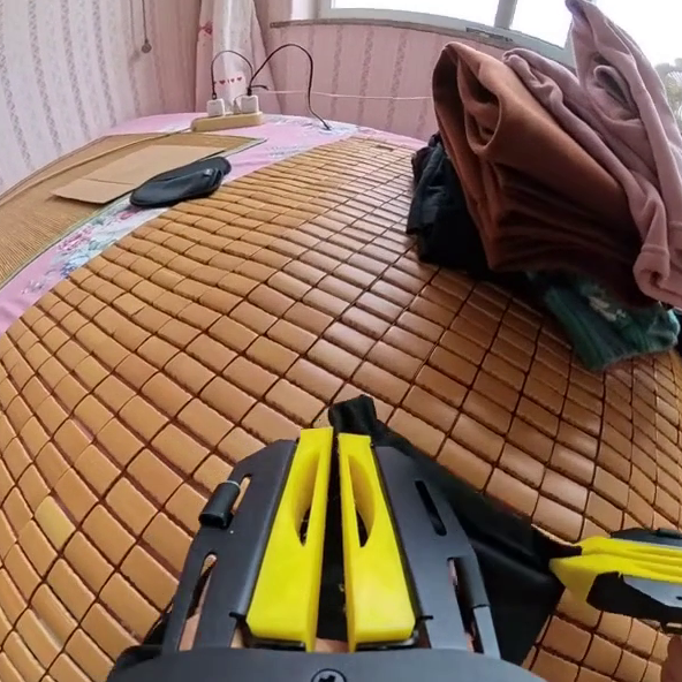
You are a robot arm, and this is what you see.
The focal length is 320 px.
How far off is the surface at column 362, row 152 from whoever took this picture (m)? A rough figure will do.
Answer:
Maybe 0.65 meters.
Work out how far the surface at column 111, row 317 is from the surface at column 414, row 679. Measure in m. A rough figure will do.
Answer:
0.36 meters or so.
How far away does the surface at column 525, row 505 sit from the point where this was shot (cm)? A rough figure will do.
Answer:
Roughly 18 centimeters.
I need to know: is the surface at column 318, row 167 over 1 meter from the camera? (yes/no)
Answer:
No
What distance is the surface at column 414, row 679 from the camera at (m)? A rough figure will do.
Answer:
About 0.03 meters from the camera.
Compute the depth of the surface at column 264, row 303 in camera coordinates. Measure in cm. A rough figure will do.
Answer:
The surface at column 264, row 303 sits about 30 centimeters away.
